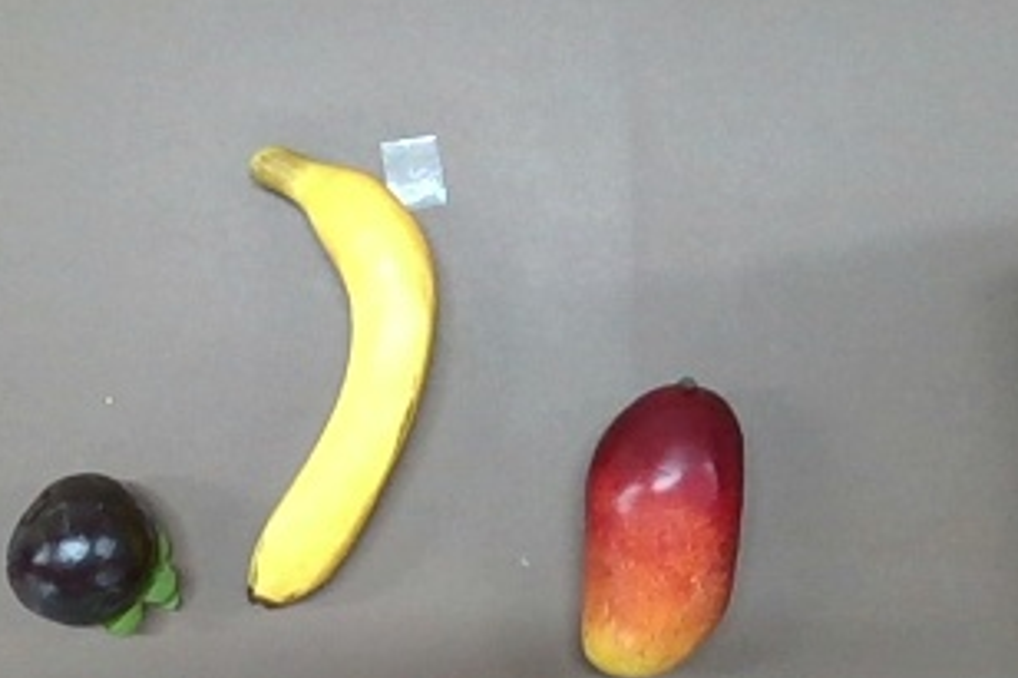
From the viewpoint of someone standing in front of the camera but facing away from the lens, on which side, right or left, does the banana at (x=375, y=246) sit relative to the dark purple fruit at (x=90, y=560)?
(A) left
(B) right
B
To crop this photo so the banana at (x=375, y=246) stays in but the dark purple fruit at (x=90, y=560) is cut off, which side should I trim from, right or left?
(A) right
(B) left
B
